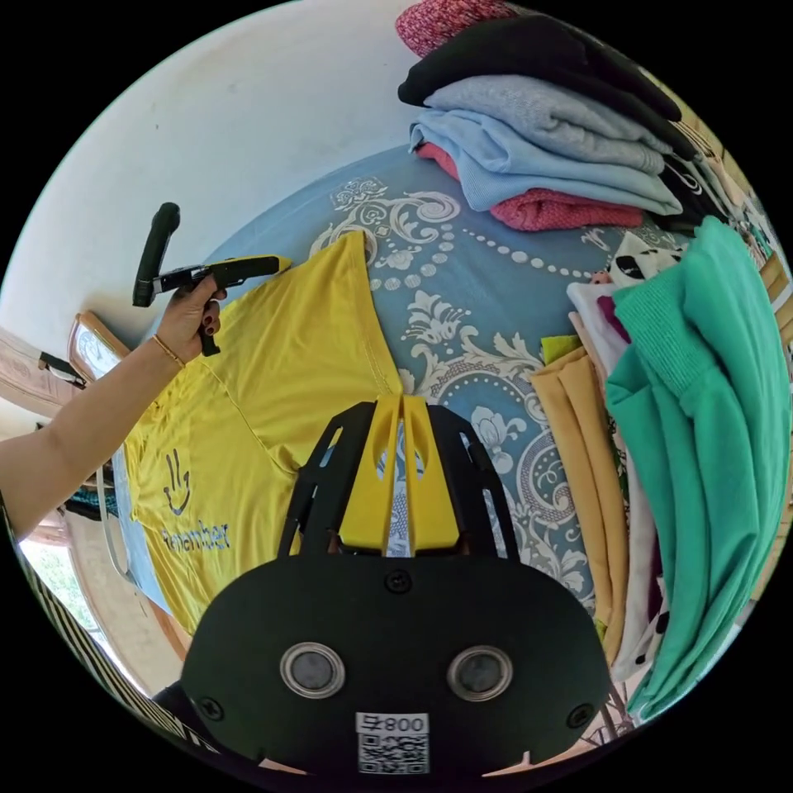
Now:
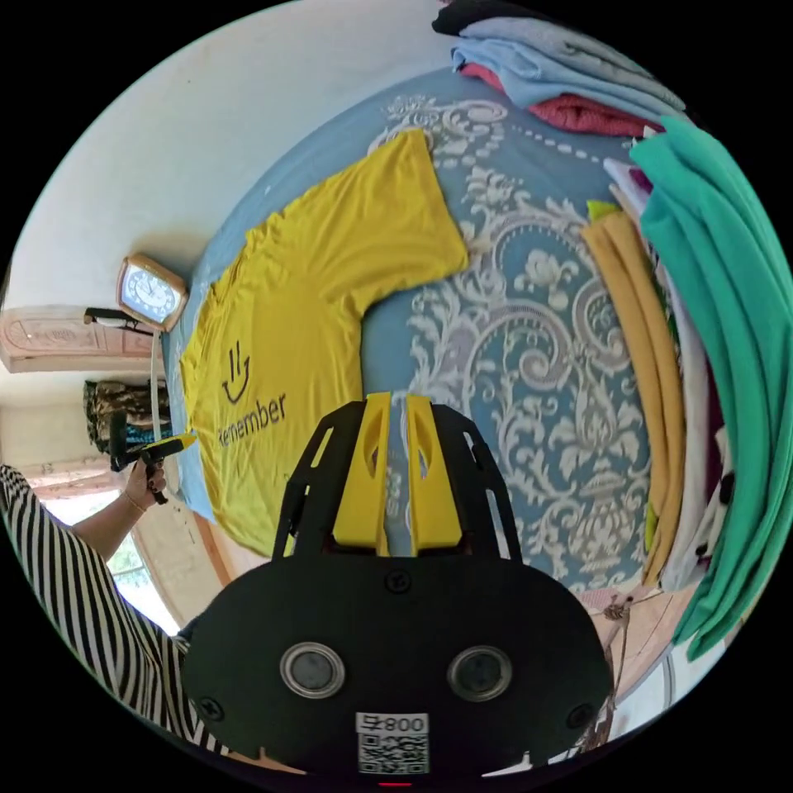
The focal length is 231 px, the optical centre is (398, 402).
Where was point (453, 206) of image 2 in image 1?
[392, 345]
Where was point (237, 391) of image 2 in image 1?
[179, 503]
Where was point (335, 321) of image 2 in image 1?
[271, 467]
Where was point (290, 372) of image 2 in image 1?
[230, 505]
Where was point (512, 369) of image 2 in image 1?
hidden
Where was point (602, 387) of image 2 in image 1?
[546, 541]
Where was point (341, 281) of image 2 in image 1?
[276, 423]
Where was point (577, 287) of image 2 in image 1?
[524, 446]
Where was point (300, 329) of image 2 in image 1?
[237, 462]
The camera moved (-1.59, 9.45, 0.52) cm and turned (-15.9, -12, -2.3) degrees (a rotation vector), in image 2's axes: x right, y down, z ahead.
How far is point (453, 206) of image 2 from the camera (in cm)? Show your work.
Same point in image 1: (392, 345)
Lens distortion: too large to triangulate
Depth by eye ~ 19.3 cm
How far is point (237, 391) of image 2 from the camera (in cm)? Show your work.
Same point in image 1: (179, 503)
Lens distortion: too large to triangulate
Depth by eye ~ 38.6 cm
